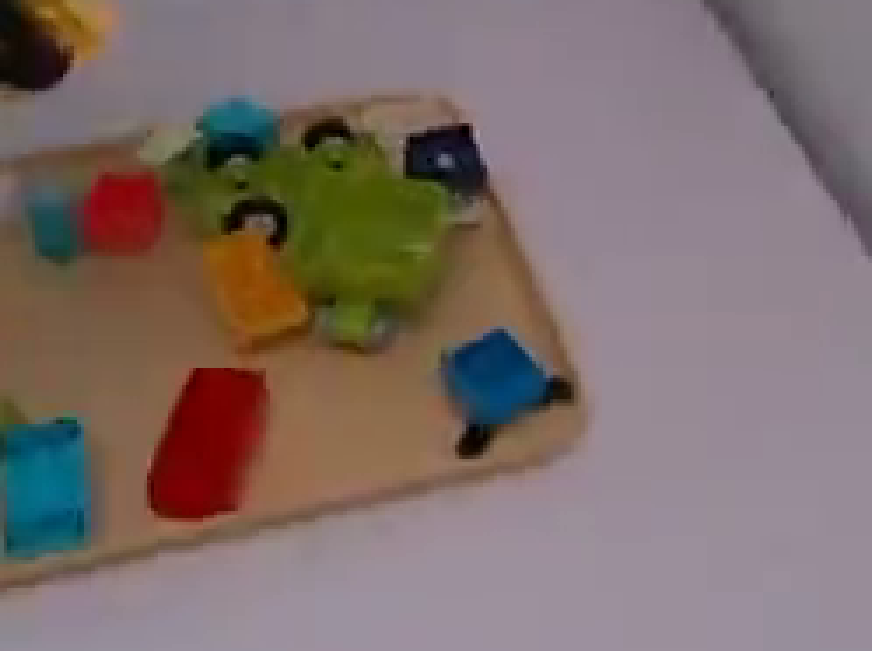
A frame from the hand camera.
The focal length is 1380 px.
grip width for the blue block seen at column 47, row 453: 3.3cm
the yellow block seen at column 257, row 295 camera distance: 62.3cm
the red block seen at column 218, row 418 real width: 3.6cm
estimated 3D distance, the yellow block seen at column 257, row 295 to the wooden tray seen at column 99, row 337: 7.5cm
